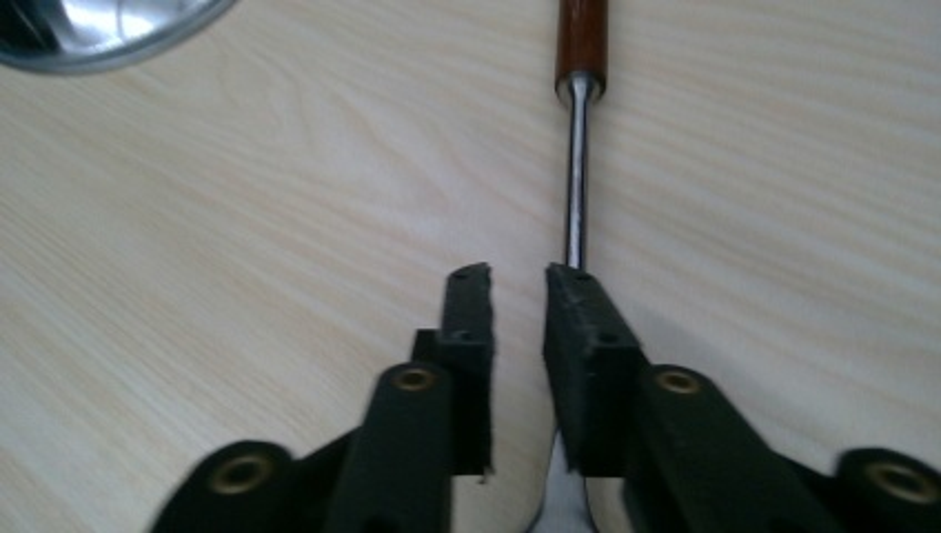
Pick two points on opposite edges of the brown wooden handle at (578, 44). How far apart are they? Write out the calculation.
Real size ≈ 1.6 cm
Edges: (557, 44), (604, 46)
Size in pixels = √((604 − 557)² + (46 − 44)²) = 47 px
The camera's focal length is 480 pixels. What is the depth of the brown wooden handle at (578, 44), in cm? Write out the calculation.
Distance from the camera = focal length × real size / size in pixels = 480 × 1.6 / 47 = 16.3 cm
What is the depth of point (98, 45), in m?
0.203
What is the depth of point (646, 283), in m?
0.144
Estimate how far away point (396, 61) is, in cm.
18.9
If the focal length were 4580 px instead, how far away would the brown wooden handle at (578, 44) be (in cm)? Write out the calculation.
Distance from the camera = focal length × real size / size in pixels = 4580 × 1.6 / 47 = 155.9 cm
